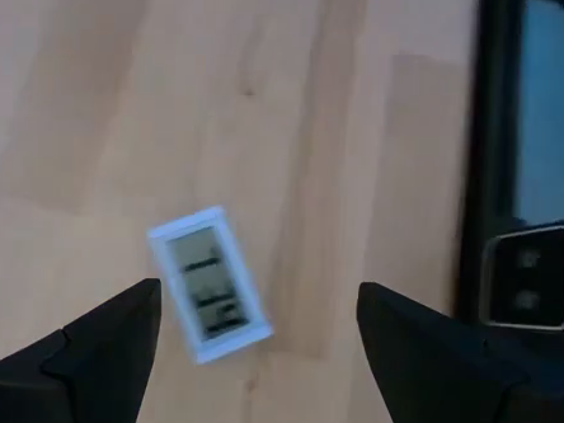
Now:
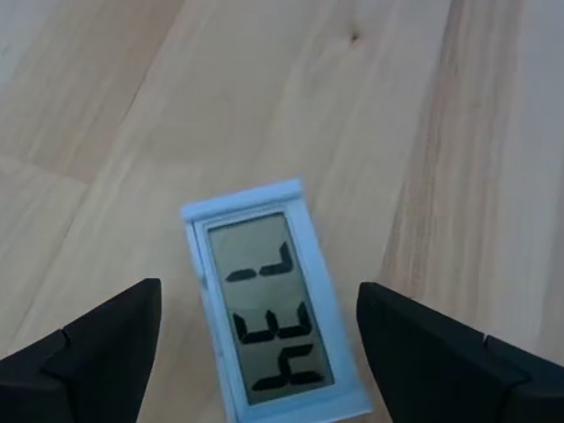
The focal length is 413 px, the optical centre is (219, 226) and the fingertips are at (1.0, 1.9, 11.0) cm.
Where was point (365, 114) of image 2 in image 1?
[258, 151]
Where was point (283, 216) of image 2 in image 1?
[212, 228]
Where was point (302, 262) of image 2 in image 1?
[226, 255]
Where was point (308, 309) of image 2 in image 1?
[232, 282]
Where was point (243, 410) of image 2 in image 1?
[201, 344]
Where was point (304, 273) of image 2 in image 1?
[227, 262]
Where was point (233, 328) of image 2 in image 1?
[191, 299]
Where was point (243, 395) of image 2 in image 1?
[200, 336]
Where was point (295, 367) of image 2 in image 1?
[228, 317]
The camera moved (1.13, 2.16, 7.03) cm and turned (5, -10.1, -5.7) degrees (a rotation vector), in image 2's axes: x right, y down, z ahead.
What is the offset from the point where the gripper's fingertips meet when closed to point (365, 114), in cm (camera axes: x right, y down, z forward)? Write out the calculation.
In image 1: (258, 151)
Lens distortion: small
With the camera's turn undone = (258, 151) rotated by (-5, 10.1, 5.7) degrees = (338, 194)
Parallax in y = 194 - 114 = 80 px
Pixels from centre = 194 - 226 = -32 px
Depth = (focal length * move down - pixels from centre * move ahead) / parallax = (413 * 2.16 - (-32) * 7.03) / 80 = (892.08 - (-224.96)) / 80 = 1117.04 / 80 = 14.0 cm
Right of the camera = (x - centre x) * depth / focal length = (365 - 219) * 14.0 / 413 = 4.9 cm
Down from the camera = (y - centre y) * depth / focal length = (114 - 226) * 14.0 / 413 = -3.8 cm
Offset = (right, down, depth) - fingertips = (4.9, -3.8, 14.0) - (1.0, 1.9, 11.0) = (3.9, -5.7, 3.0) cm
Is that point where the fingertips would close? no
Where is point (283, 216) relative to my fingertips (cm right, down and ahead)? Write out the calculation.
In image 1: (212, 228)
Lens distortion: small
With the camera's turn undone = (212, 228) rotated by (-5, 10.1, 5.7) degrees = (283, 267)
Parallax in y = 267 - 216 = 51 px
Pixels from centre = 267 - 226 = 41 px
Depth = (focal length * move down - pixels from centre * move ahead) / parallax = (413 * 2.16 - 41 * 7.03) / 51 = (892.08 - 288.23) / 51 = 603.85 / 51 = 11.8 cm
Right of the camera = (x - centre x) * depth / focal length = (283 - 219) * 11.8 / 413 = 1.8 cm
Down from the camera = (y - centre y) * depth / focal length = (216 - 226) * 11.8 / 413 = -0.3 cm
Offset = (right, down, depth) - fingertips = (1.8, -0.3, 11.8) - (1.0, 1.9, 11.0) = (0.8, -2.2, 0.8) cm
Is that point where the fingertips would close? no
